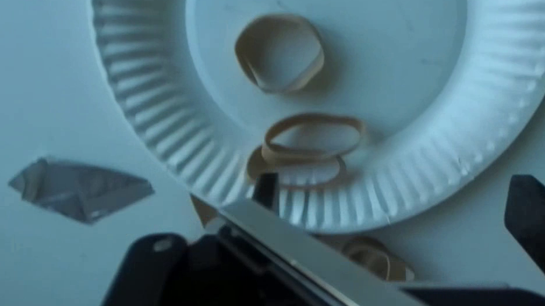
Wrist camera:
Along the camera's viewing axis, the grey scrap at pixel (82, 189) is 9 inches out.
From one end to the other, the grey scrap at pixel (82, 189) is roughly 3 inches.
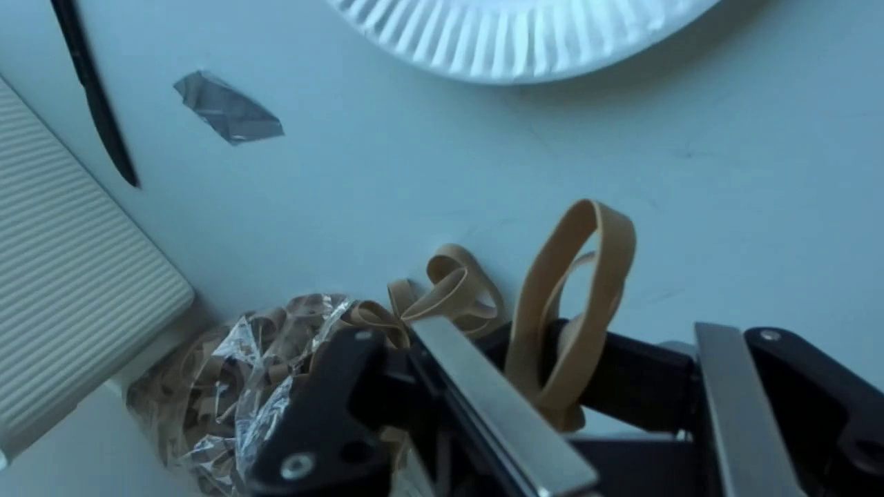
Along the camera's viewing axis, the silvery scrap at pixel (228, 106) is 12 inches out.
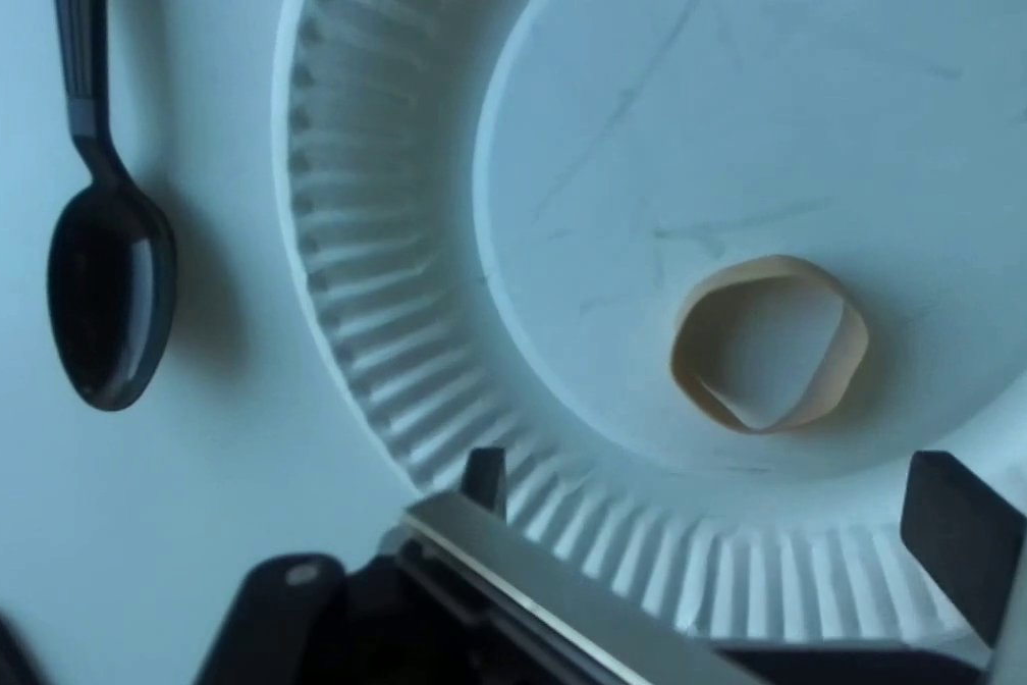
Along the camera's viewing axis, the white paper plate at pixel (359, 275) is 7 inches out.
